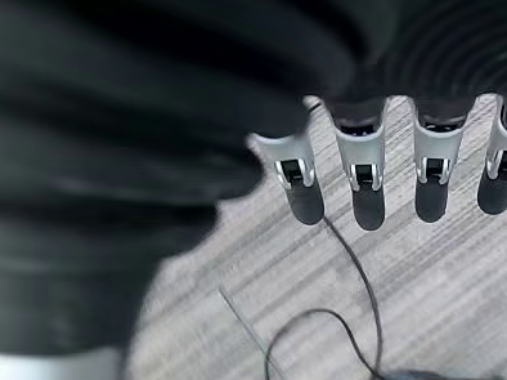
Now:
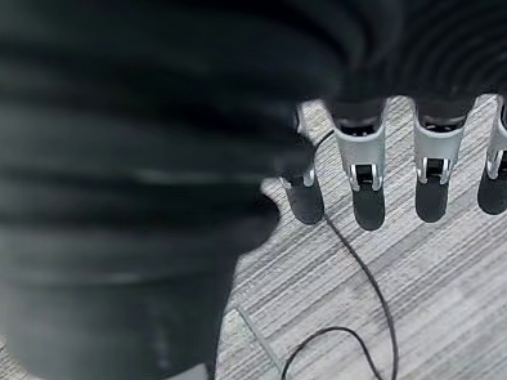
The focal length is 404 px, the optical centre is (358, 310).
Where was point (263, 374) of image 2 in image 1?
[246, 356]
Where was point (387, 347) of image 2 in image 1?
[371, 329]
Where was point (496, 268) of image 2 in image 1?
[480, 250]
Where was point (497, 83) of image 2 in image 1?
on the gripper
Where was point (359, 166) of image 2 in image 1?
on the gripper
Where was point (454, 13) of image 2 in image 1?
on the gripper
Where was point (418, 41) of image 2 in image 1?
on the gripper
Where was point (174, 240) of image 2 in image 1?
on the gripper
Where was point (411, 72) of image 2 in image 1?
on the gripper
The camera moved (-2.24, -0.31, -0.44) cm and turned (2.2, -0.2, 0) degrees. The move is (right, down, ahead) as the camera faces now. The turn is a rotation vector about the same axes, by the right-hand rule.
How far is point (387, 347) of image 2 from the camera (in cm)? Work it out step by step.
In image 1: (371, 329)
Lens distortion: small
Corrected for the turn = (371, 329) rotated by (-2.2, 0.2, 0) degrees = (372, 345)
Parallax in x = 372 - 387 = -15 px
Pixels from centre = 372 - 358 = 14 px
Depth = (focal length × move right - pixels from centre × move ahead) / parallax = (404 × (-2.24) - 14 × (-0.44)) / (-15) = (-904.96 - (-6.16)) / (-15) = -898.8 / (-15) = 59.9 cm
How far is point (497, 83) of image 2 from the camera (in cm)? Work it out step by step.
In image 1: it moves with the camera, so can't triangulate
Depth by eye ≈ 9.1 cm
